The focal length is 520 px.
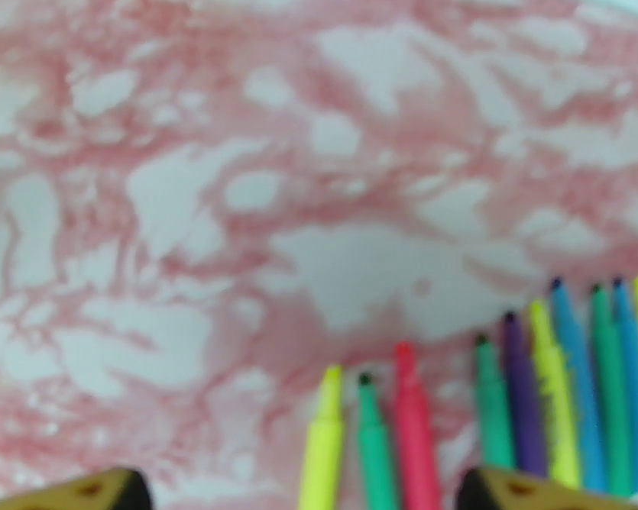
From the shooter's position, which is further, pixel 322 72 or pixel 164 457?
pixel 322 72

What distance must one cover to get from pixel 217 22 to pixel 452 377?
0.899 feet

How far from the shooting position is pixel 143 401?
23.3 centimetres

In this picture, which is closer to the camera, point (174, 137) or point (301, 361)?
point (301, 361)

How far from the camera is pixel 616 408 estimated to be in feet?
0.680

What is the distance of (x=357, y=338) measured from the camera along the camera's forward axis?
0.242 m

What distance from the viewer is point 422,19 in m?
0.320

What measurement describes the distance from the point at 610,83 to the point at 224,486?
349 millimetres

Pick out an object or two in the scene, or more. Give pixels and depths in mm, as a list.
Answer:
- counter (151,188): 277 mm
- pens (523,410): 212 mm

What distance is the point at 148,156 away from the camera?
0.935ft

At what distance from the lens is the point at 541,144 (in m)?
0.280

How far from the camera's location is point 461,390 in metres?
0.231

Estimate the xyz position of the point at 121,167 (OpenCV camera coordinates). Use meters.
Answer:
(-0.116, -0.052, 0.283)

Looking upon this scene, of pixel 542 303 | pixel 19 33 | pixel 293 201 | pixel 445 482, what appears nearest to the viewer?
pixel 445 482

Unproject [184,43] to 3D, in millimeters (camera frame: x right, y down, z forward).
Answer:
(-91, -145, 320)

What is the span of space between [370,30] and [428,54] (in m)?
0.043

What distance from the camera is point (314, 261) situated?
257 mm

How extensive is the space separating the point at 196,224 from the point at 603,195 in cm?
23.4
